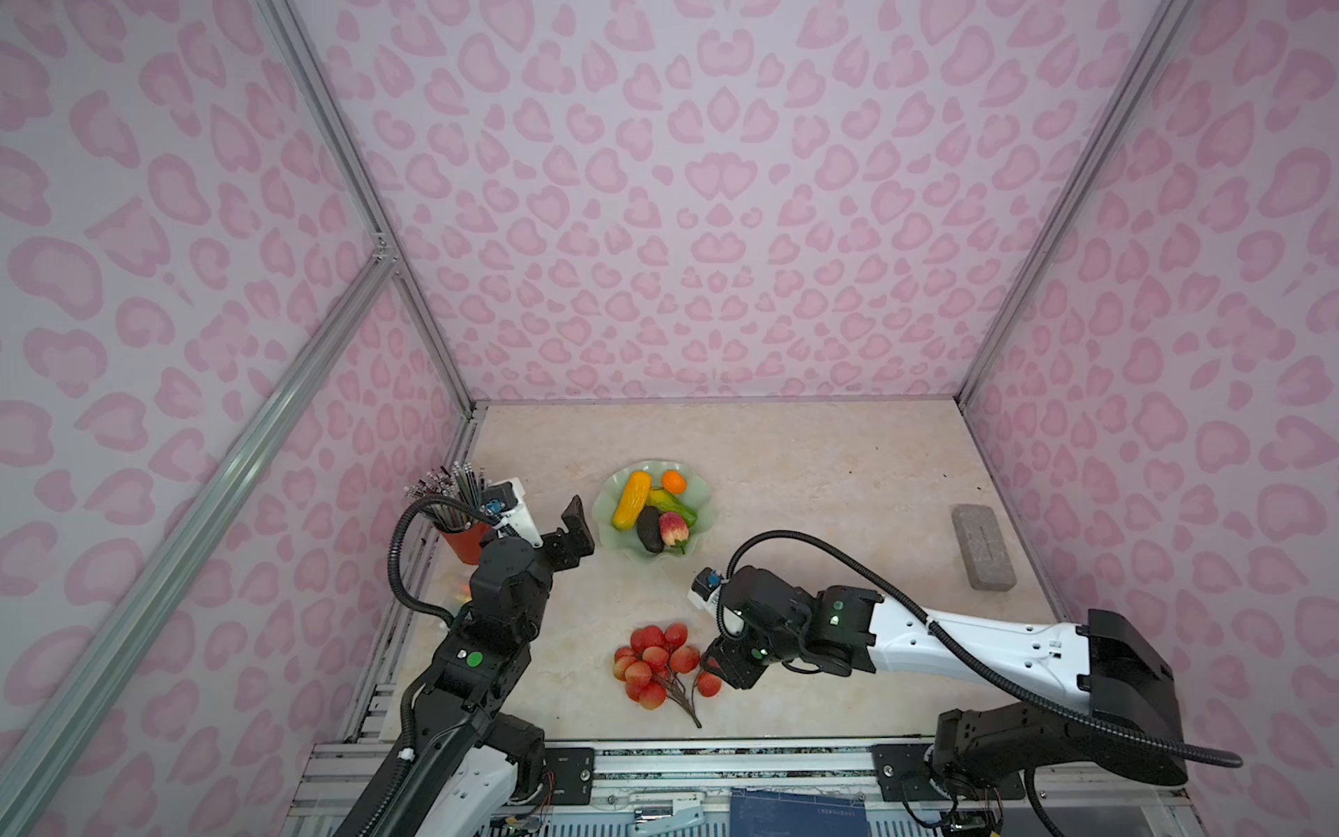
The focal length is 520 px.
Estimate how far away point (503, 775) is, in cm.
61.4
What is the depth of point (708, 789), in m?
0.739
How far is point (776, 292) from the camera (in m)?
1.062
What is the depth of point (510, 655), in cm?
54.0
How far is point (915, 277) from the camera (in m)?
1.035
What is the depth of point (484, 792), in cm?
58.7
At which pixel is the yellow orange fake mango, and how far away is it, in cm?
(637, 492), 99.7 cm
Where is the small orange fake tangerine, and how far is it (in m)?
(673, 480), 1.014 m
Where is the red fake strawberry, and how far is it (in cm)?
(673, 528), 93.7 cm
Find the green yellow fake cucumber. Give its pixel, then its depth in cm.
(664, 503), 100.1 cm
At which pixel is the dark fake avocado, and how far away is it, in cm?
(648, 519), 98.5 cm
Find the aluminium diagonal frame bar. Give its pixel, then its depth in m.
(375, 270), 0.893 m
